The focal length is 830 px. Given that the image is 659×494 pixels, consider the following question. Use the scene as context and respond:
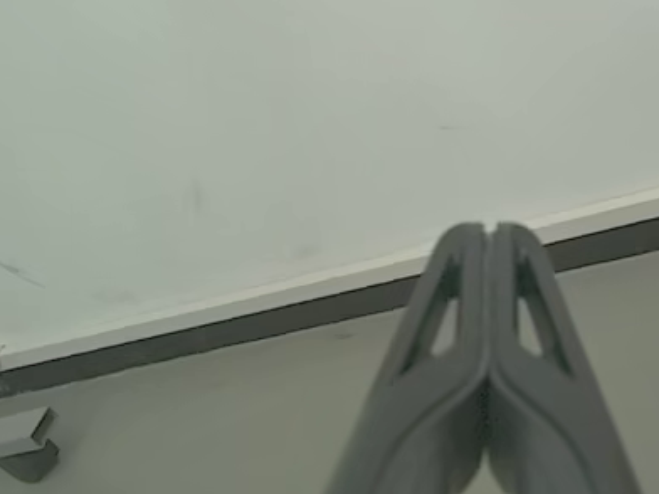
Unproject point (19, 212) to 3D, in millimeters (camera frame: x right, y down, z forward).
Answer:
(-332, -40, 973)

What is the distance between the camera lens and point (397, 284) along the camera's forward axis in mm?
914

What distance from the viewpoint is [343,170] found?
0.827 metres

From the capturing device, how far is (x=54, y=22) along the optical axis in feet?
2.604

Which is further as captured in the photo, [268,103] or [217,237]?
[217,237]

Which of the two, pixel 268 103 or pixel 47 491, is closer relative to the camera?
pixel 268 103

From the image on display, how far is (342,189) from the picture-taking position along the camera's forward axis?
0.842 metres

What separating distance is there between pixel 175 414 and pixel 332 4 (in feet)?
1.685

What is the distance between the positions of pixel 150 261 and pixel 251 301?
0.119 m

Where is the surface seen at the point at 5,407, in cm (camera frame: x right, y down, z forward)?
(-40.3, 20.1, 115.1)

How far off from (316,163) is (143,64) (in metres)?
0.182

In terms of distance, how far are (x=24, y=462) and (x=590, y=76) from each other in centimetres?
73.8

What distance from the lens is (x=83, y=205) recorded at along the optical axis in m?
0.944

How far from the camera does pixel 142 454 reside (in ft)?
3.163

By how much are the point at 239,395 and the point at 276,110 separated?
33.7 cm

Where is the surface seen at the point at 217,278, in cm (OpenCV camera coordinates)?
(-12.3, 3.3, 96.9)

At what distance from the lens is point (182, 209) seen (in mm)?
913

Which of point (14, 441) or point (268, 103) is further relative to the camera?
point (14, 441)

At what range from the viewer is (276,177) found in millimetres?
854

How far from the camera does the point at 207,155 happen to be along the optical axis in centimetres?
85.4

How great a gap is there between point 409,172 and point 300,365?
26.8 cm
